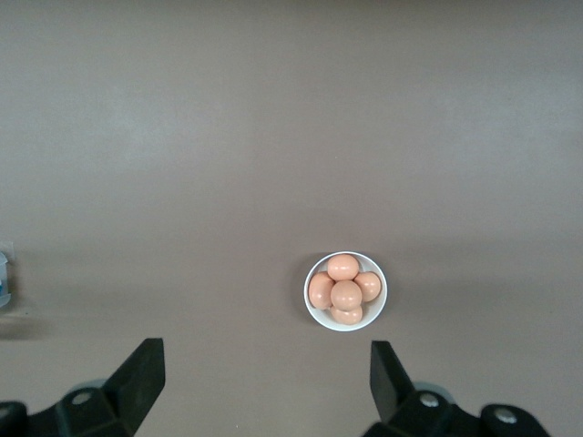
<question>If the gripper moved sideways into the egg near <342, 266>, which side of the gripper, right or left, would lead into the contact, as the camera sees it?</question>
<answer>Right</answer>
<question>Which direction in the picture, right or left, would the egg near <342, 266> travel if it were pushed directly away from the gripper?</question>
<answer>Right</answer>
